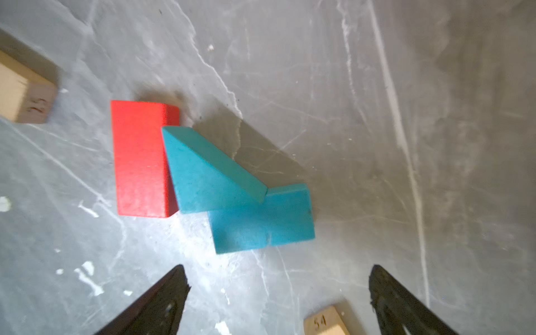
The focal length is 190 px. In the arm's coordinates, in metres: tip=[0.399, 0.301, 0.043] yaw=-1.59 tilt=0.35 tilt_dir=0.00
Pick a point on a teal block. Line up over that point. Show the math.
Teal block: at (276, 222)
Going straight down, the gripper lands at: (270, 242)
Error right in the image ≈ 0.003 m
Error up in the image ≈ 0.020 m
Image right, in the arm's axes = (cos(yaw), sin(yaw)) = (cos(-1.59), sin(-1.59)) = (-0.019, -1.000)
Image up, in the arm's axes = (-sin(yaw), cos(yaw)) = (1.000, -0.019)
Move = error right * image right + error up * image up = 0.003 * (-0.019, -1.000) + 0.020 * (1.000, -0.019) = (0.020, -0.003) m
Target = tip + move = (0.399, 0.301) + (0.020, -0.003) = (0.419, 0.298) m
Length of the move = sqrt(0.020^2 + (-0.003)^2) = 0.02022 m
Lined up before moving (within 0.02 m)? 0.02022 >= 0.02, so no
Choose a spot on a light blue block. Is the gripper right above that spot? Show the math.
Light blue block: at (213, 184)
Going straight down, the gripper lands at: (270, 242)
Error right in the image ≈ -0.029 m
Error up in the image ≈ 0.042 m
Image right, in the arm's axes = (cos(yaw), sin(yaw)) = (cos(-1.59), sin(-1.59)) = (-0.019, -1.000)
Image up, in the arm's axes = (-sin(yaw), cos(yaw)) = (1.000, -0.019)
Move = error right * image right + error up * image up = -0.029 * (-0.019, -1.000) + 0.042 * (1.000, -0.019) = (0.043, 0.028) m
Target = tip + move = (0.399, 0.301) + (0.043, 0.028) = (0.442, 0.329) m
Length of the move = sqrt(0.043^2 + 0.028^2) = 0.051 m
Lined up (within 0.02 m)? 0.051 >= 0.02, so no
